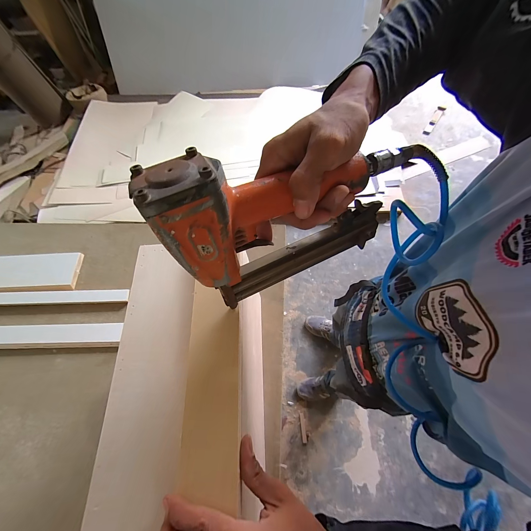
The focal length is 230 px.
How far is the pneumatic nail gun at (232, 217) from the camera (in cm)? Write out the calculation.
Opposite edges: (130, 198), (381, 203)
True size ≈ 25.2 cm
Size in the image = sqrt((381 - 130)^2 + (203 - 198)^2) = 251 px
Depth = focal length * true size / size in the image = 230 * 25.2 / 251 = 23.1 cm
